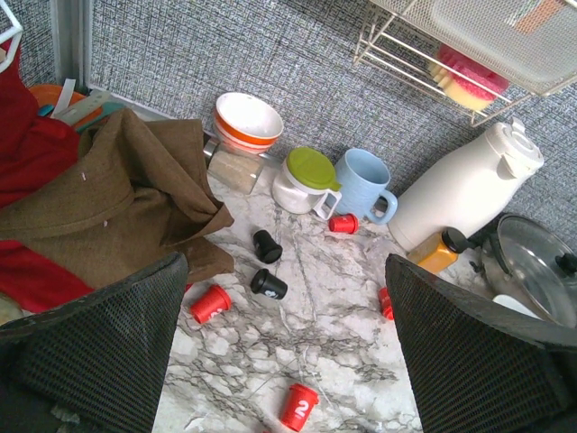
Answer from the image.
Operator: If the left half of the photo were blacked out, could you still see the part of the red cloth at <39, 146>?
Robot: No
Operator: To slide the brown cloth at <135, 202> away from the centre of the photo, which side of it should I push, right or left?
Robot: Right
